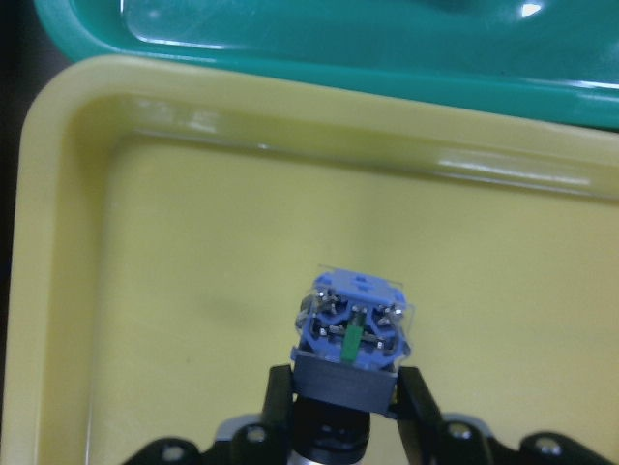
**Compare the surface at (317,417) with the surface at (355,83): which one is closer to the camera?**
the surface at (317,417)

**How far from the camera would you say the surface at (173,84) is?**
16.4 cm

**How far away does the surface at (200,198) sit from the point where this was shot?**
20.0 cm

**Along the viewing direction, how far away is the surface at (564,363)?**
21.8 cm

